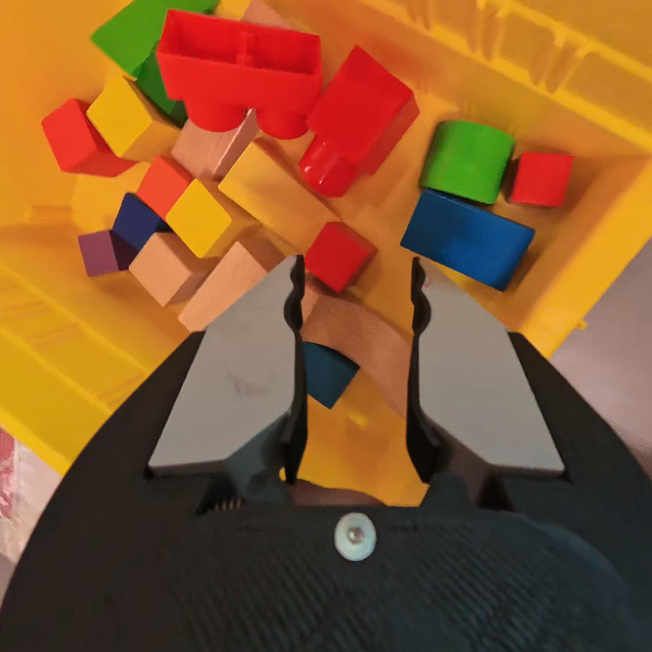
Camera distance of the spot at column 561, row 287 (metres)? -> 0.119 m
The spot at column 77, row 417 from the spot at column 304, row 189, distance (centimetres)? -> 14.1 cm
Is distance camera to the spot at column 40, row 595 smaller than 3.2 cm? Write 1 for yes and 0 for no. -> 0
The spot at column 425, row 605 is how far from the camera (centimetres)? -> 4.6 cm
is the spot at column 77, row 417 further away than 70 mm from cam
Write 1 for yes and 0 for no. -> 1
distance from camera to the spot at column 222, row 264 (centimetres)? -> 18.5 cm
